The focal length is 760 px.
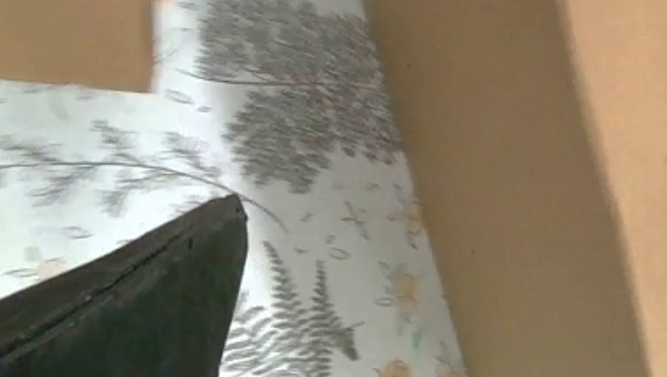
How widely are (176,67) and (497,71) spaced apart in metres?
0.131

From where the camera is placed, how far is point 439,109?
31.1cm

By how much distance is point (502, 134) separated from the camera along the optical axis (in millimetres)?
257

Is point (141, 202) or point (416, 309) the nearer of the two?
point (141, 202)

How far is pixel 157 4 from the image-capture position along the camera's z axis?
1.001 feet

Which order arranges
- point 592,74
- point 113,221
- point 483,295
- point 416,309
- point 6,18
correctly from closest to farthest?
point 592,74 < point 6,18 < point 113,221 < point 483,295 < point 416,309

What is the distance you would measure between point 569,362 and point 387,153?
143mm

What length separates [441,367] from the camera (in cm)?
38.1

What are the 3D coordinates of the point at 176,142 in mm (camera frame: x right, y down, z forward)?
(-59, -18, 308)

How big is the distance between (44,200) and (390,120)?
15.5cm

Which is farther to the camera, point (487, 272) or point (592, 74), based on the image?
point (487, 272)

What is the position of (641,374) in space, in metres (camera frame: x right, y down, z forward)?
(0.090, 0.055, 0.213)

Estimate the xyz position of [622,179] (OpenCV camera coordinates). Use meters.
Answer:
(0.080, -0.002, 0.200)

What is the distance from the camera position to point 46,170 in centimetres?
28.3

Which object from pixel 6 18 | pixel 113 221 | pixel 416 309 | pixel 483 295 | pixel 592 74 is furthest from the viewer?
pixel 416 309

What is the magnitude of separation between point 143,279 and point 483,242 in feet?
0.713

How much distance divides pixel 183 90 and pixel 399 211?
4.65 inches

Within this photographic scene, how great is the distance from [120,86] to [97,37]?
0.066 ft

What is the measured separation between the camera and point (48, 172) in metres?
0.283

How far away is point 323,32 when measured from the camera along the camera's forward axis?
347mm

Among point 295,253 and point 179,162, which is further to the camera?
point 295,253

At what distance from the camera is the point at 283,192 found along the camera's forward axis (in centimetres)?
33.3

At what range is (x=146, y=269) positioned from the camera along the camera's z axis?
0.110 metres
